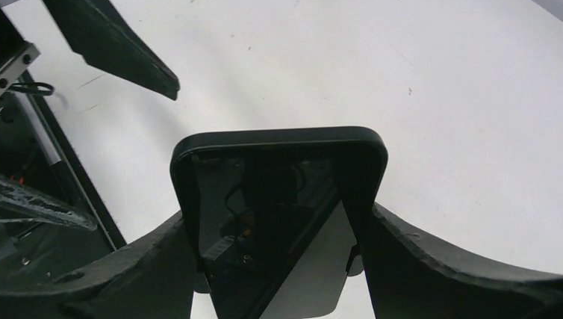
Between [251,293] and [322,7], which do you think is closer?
[251,293]

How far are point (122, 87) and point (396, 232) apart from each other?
0.44 m

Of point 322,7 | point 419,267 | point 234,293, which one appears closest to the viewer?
point 419,267

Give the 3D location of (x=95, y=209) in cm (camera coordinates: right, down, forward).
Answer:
(-22.0, 5.9, 37.0)

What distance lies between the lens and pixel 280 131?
0.10 m

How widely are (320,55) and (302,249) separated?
1.283 feet

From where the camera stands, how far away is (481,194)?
392mm

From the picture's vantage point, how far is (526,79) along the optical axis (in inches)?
18.21

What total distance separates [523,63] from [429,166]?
240 millimetres

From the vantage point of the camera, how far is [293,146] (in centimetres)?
9.8

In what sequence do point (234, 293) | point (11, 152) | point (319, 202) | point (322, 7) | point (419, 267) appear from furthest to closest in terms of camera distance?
point (322, 7)
point (11, 152)
point (234, 293)
point (319, 202)
point (419, 267)

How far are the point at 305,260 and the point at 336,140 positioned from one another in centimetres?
6.0

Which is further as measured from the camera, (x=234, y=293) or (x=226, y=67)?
(x=226, y=67)

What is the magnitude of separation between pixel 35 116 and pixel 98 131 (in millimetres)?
86

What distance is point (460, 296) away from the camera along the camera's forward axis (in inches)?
2.46

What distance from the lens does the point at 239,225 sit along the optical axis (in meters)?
0.12

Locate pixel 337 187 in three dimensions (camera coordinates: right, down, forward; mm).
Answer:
(19, 9, 110)

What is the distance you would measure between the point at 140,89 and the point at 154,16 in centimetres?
13.3

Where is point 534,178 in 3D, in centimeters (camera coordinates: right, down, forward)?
(32.1, 2.4, 40.3)

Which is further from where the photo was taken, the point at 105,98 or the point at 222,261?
the point at 105,98

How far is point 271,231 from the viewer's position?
12.1 cm

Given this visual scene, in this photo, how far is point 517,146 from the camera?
42.0 centimetres

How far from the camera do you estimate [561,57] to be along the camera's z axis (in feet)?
1.58
